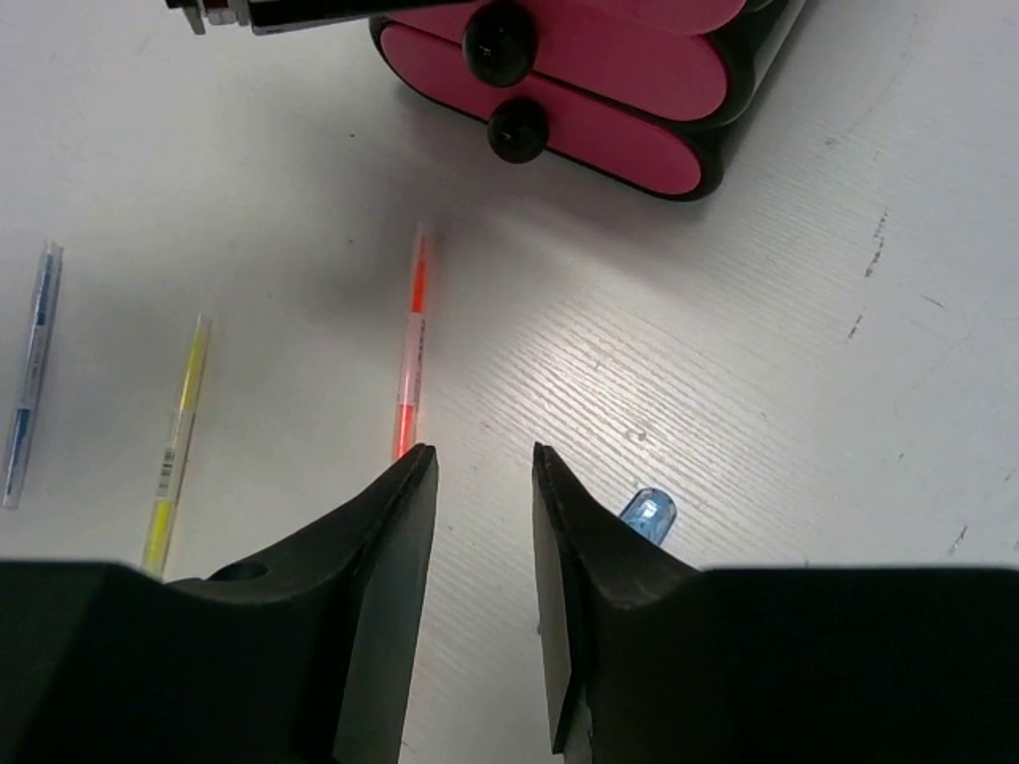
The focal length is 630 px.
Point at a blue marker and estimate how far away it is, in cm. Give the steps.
Location: (647, 513)
Edge pixels: (632, 498), (671, 527)
Span in the image = √((671 − 632)² + (527 − 498)²) = 49 px
Physical span ≈ 2.1 cm
Depth = focal length × physical span / span in the image = 630 × 2.1 / 49 = 27.0 cm
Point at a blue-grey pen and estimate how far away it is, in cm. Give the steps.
Location: (27, 376)
Edge pixels: (10, 507), (54, 245)
Span in the image = √((54 − 10)² + (507 − 245)²) = 266 px
Physical span ≈ 15.4 cm
Depth = focal length × physical span / span in the image = 630 × 15.4 / 266 = 36.5 cm
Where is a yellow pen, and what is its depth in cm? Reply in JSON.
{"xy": [175, 448], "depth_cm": 32.2}
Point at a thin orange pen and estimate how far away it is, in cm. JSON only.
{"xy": [411, 358], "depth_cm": 31.9}
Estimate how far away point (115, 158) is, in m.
0.378
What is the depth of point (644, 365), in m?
0.306
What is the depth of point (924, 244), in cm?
30.1
